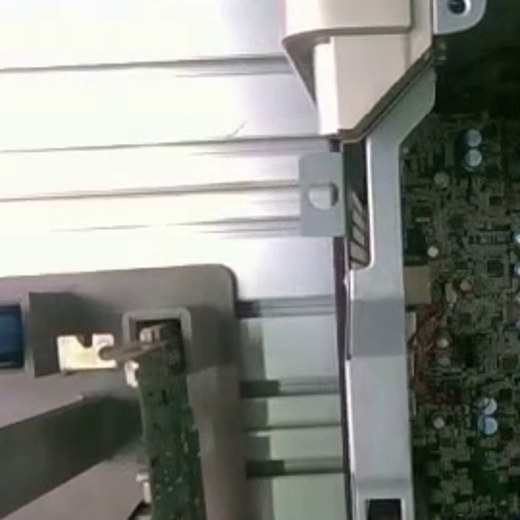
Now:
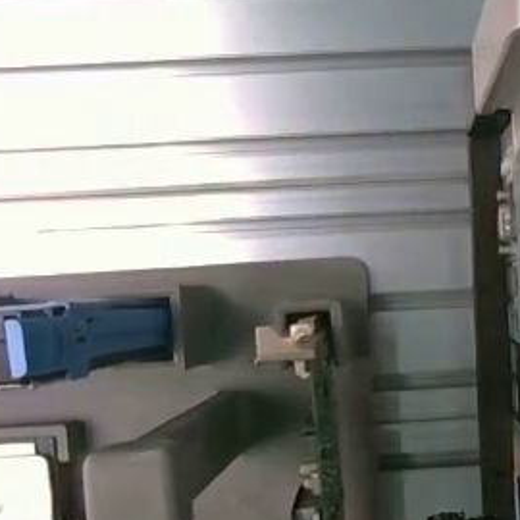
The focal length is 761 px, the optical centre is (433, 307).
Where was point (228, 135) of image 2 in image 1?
[94, 142]
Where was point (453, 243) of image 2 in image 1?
[325, 249]
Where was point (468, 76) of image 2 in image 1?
hidden
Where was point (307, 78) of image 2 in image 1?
[173, 84]
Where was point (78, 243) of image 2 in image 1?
out of view
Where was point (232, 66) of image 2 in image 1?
[98, 73]
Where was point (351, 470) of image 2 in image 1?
[218, 477]
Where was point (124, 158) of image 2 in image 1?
out of view
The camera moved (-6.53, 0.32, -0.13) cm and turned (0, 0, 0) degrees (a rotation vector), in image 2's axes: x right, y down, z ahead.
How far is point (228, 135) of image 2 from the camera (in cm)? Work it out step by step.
In image 1: (94, 142)
Lens distortion: small
With the camera's turn undone = (94, 142) rotated by (0, 0, 0) degrees = (94, 142)
Parallax in x = 94 − 228 = -134 px
Pixels from centre = 94 − 433 = -339 px
Depth = (focal length × move right − pixels from centre × move ahead) / parallax = (761 × (-6.53) − (-339) × (-0.13)) / (-134) = (-4969.33 − 44.07) / (-134) = -5013.4 / (-134) = 37.4 cm
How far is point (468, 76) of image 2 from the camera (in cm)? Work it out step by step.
In image 1: hidden, so can't triangulate
Depth ≈ 37.1 cm
